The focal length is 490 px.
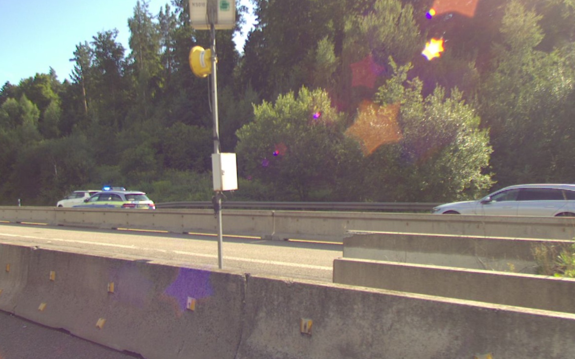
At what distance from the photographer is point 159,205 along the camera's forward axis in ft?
60.7

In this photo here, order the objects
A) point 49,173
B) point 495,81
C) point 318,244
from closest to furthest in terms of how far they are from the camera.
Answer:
point 318,244, point 495,81, point 49,173

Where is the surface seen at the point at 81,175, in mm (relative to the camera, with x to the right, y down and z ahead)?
(-21841, -438, 49869)

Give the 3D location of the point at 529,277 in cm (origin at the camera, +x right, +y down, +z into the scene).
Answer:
(248, 99, 545)

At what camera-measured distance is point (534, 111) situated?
3964 centimetres

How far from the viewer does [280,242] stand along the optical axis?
13.4 meters

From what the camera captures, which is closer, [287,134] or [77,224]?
[77,224]

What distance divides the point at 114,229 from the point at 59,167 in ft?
124

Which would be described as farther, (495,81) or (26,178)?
(26,178)

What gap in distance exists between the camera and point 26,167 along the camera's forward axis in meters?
54.3

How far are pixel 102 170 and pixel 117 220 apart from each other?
42956mm

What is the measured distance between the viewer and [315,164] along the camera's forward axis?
95.7 feet

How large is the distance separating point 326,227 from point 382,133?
1535 centimetres

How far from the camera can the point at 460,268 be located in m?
5.93

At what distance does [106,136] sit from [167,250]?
2376 inches

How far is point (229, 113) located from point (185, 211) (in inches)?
1743

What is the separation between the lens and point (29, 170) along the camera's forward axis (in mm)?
54087

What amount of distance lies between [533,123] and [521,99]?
12.5 feet

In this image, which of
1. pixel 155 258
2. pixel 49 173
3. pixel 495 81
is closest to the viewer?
pixel 155 258

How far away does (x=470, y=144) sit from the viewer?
1012 inches

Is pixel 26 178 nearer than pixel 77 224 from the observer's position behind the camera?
No

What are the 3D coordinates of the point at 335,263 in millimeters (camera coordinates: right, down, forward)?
(861, 1527, 9264)

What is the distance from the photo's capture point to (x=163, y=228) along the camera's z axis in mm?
16279
